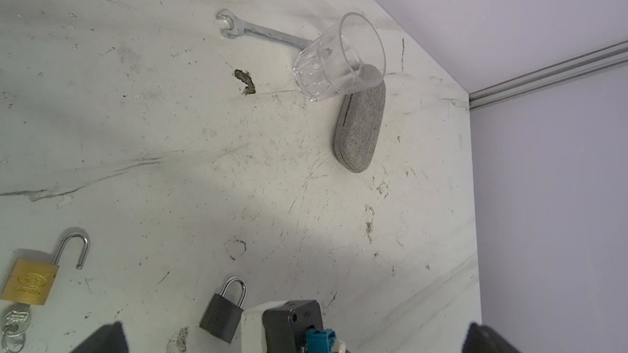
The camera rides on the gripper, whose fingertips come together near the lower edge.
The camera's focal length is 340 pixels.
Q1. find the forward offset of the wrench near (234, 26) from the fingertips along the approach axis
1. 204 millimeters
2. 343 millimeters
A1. 2

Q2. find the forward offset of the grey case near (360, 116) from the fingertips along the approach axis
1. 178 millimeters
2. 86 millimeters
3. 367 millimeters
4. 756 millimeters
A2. 3

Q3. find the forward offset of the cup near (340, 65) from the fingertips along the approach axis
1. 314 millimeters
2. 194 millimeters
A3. 1

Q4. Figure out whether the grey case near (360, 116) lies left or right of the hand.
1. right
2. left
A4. 1

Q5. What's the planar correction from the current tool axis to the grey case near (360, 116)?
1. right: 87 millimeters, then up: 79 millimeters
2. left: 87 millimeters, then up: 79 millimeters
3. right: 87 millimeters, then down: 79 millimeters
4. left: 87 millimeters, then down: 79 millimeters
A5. 3

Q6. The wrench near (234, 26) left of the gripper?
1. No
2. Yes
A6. 2

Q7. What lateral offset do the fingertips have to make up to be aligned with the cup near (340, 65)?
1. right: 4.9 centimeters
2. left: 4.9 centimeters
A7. 1

